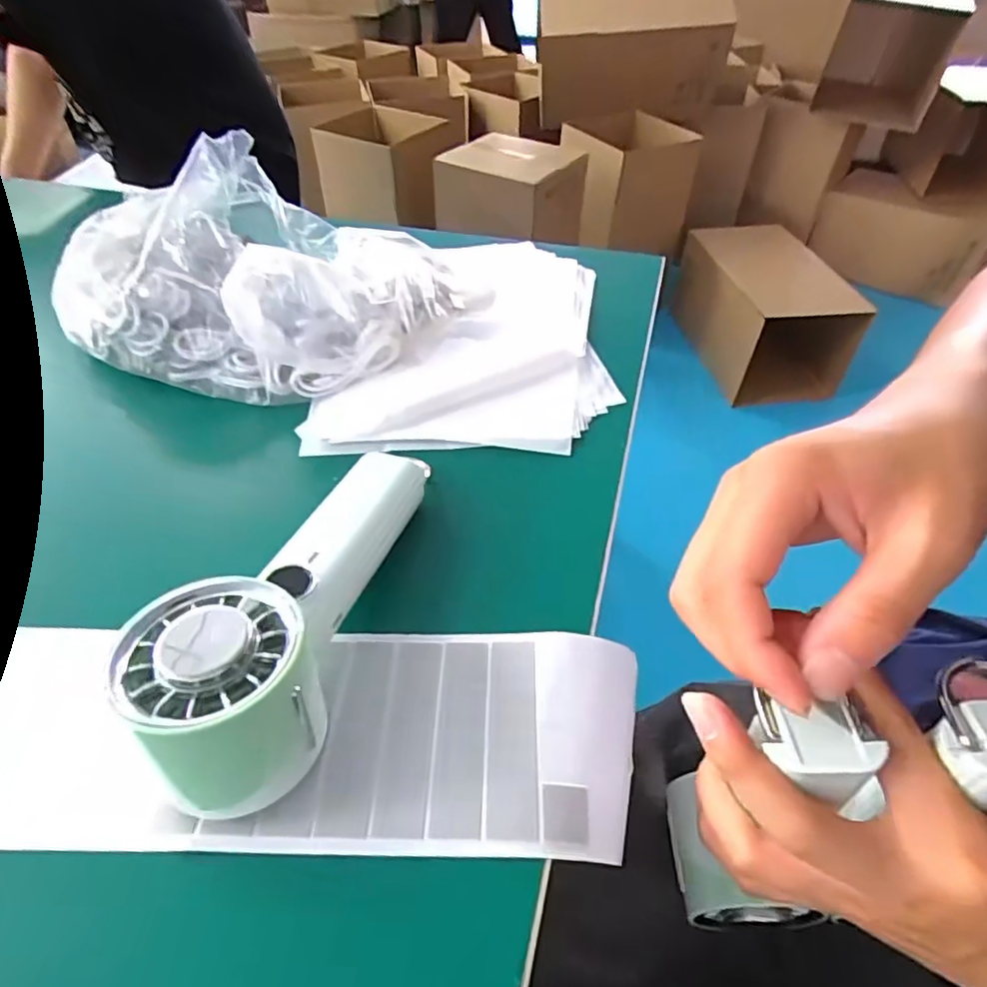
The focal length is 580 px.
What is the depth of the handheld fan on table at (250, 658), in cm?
25.2
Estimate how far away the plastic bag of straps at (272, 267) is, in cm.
42.0
